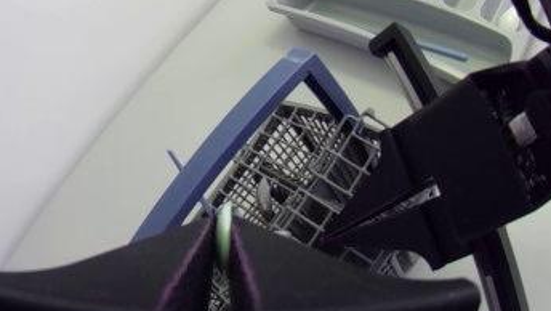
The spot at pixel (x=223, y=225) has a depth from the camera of 10.1 cm.
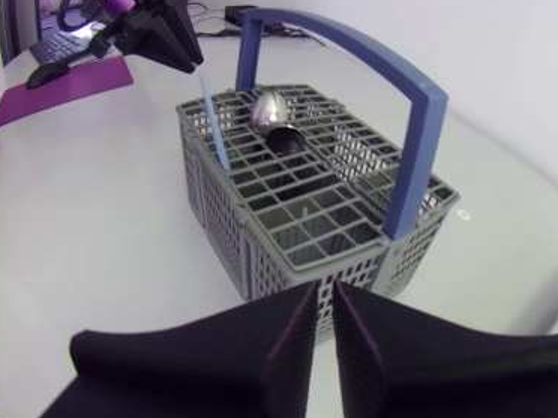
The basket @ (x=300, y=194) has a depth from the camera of 22.7 cm.
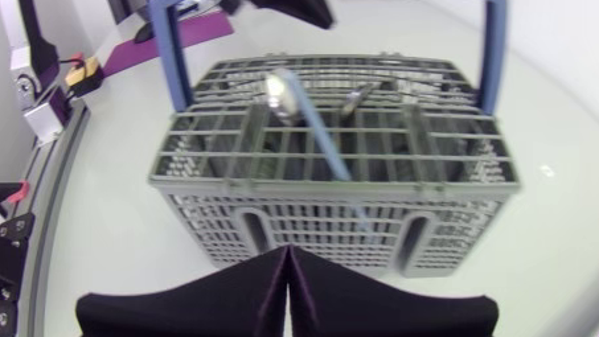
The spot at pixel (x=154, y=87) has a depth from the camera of 49.3 cm.
